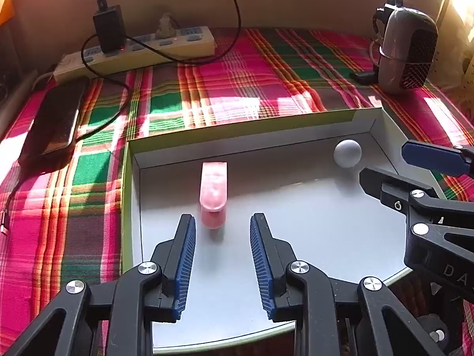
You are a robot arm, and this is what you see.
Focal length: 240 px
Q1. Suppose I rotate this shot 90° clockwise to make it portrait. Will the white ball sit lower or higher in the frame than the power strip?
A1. lower

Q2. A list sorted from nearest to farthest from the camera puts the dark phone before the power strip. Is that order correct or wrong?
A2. correct

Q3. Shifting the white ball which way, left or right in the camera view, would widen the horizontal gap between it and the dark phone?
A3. right

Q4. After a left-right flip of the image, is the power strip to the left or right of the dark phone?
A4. left

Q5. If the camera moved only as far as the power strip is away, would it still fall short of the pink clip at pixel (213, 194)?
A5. no

